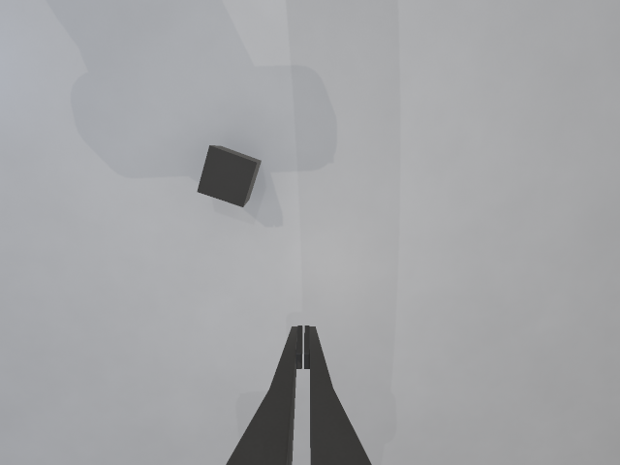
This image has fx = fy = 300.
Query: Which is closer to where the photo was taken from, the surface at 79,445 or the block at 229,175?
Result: block at 229,175
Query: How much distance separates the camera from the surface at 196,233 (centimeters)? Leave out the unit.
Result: 21.2
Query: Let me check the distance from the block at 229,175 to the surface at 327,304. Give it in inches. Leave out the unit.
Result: 4.9
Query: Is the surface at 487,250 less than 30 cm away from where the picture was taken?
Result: Yep
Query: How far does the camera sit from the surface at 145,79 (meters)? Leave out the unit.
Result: 0.184
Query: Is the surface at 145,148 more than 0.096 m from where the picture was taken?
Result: Yep
